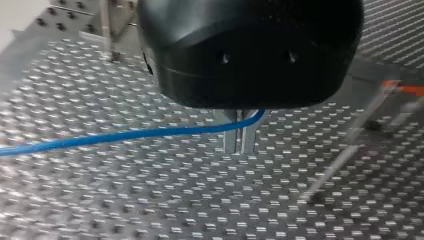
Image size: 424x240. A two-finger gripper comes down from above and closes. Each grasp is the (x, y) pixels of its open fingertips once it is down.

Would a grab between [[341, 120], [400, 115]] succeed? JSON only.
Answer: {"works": true}

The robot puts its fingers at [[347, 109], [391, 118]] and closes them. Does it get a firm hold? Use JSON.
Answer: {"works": true}

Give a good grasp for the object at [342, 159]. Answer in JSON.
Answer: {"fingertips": [[375, 94], [380, 142]]}

